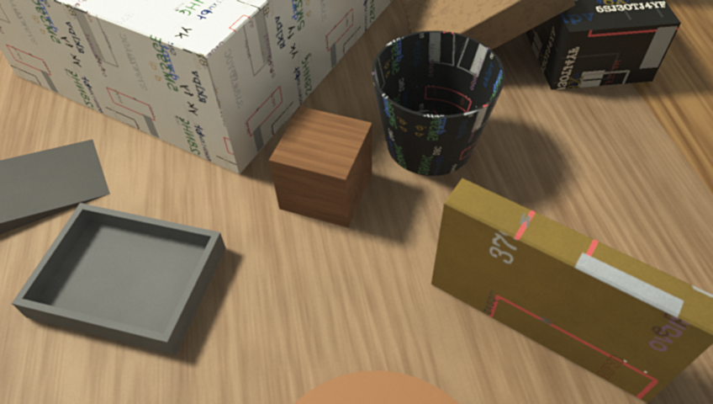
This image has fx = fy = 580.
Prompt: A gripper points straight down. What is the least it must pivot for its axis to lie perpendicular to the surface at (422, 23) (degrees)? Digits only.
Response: 31

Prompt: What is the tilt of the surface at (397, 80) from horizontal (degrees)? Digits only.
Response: 81

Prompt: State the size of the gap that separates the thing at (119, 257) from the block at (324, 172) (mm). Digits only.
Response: 31

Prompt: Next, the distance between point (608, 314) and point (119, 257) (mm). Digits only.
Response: 201

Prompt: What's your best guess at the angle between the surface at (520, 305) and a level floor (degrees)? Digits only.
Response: 90

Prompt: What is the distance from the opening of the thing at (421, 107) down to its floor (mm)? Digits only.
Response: 44

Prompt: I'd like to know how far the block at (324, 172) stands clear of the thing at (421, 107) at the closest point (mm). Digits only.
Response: 8

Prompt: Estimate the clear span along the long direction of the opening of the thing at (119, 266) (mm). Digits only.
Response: 63

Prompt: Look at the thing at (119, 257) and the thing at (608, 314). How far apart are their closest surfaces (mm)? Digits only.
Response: 94

